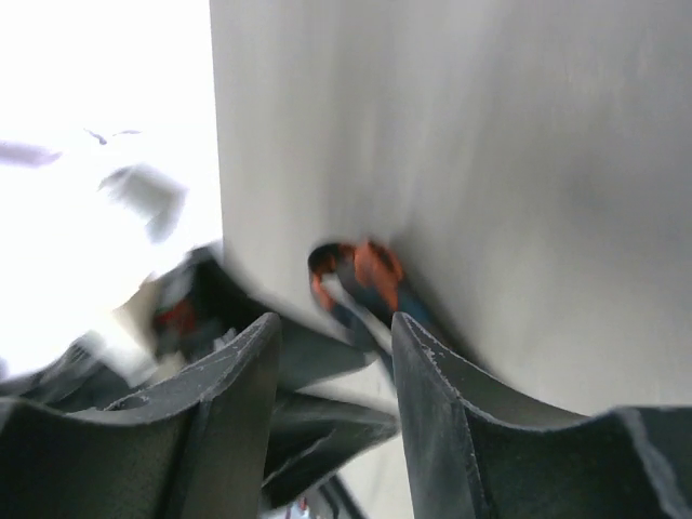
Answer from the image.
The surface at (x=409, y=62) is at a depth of 8 inches.
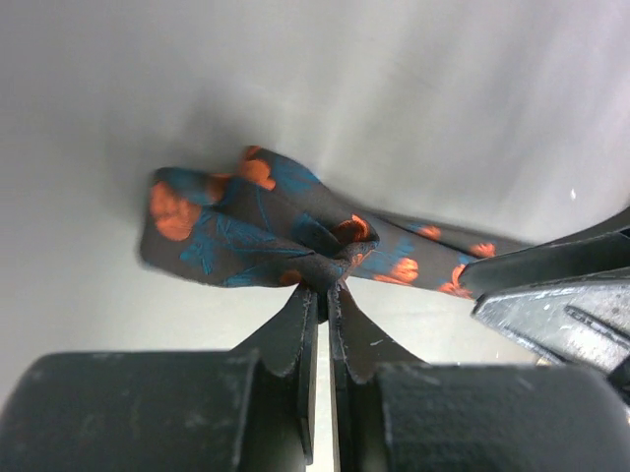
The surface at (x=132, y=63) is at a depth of 6 inches.
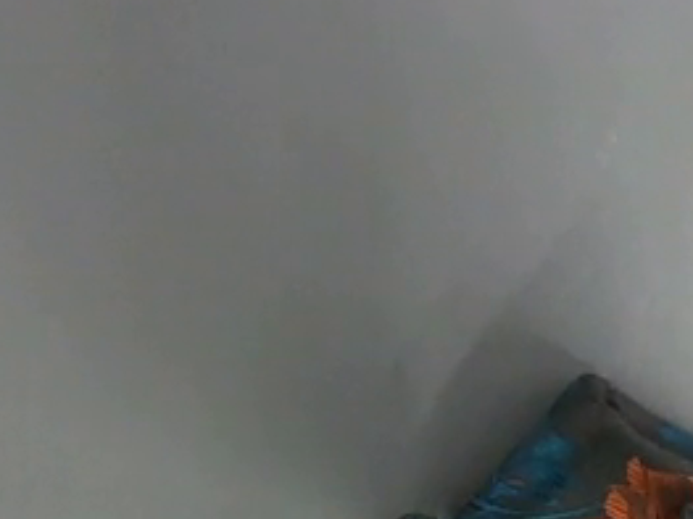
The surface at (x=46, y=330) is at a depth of 5 inches.
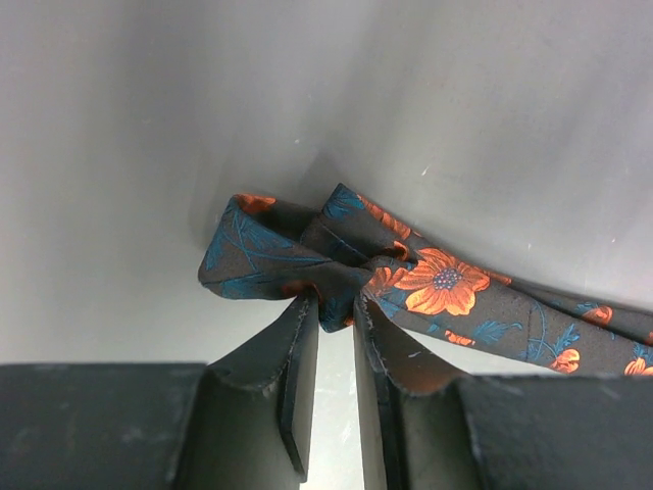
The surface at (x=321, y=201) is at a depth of 6 inches.
